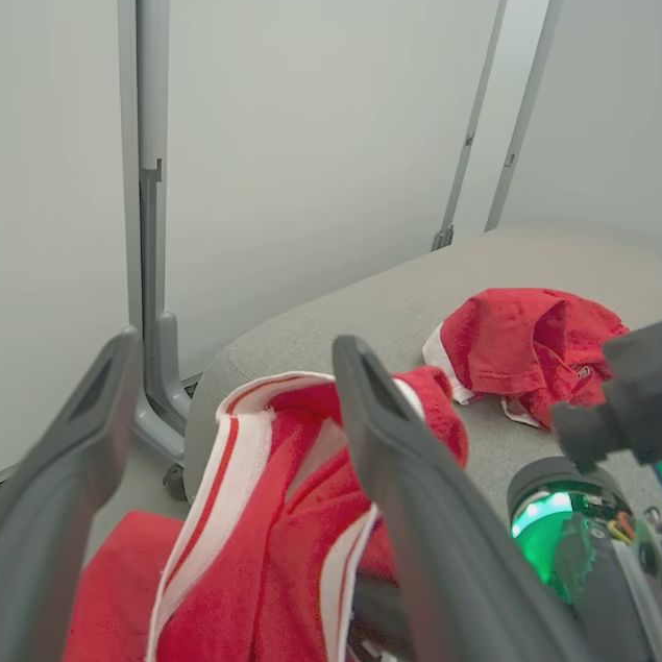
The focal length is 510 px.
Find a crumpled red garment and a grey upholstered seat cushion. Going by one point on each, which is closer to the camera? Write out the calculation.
Crumpled red garment: pixel (525, 344), depth ~ 43.9 cm
Grey upholstered seat cushion: pixel (359, 303), depth ~ 69.8 cm
Comparison: 43.9 < 69.8
Closer: crumpled red garment
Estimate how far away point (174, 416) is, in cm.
93.2
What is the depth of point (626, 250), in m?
0.986
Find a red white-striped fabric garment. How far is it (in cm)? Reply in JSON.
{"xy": [254, 580], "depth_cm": 14.7}
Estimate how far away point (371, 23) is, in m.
0.981
